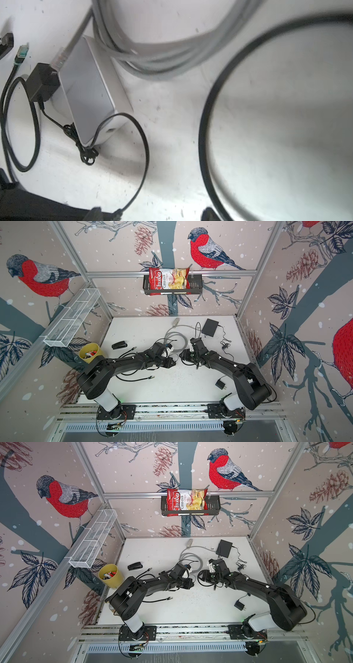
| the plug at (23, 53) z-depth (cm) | 33 |
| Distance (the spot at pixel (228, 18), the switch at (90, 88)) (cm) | 14 |
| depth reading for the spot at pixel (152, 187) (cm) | 19 |
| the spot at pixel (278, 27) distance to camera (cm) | 13 |
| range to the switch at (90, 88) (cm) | 20 |
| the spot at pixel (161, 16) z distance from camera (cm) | 18 |
